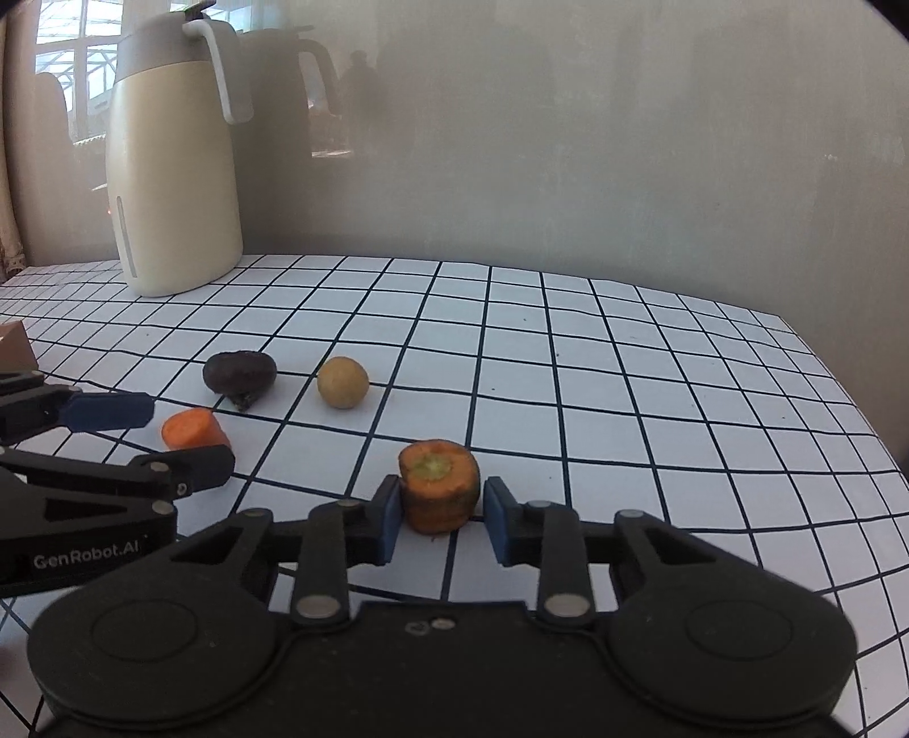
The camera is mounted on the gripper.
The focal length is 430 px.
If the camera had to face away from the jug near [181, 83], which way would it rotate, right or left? Right
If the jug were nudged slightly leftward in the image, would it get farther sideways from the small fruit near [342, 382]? Yes
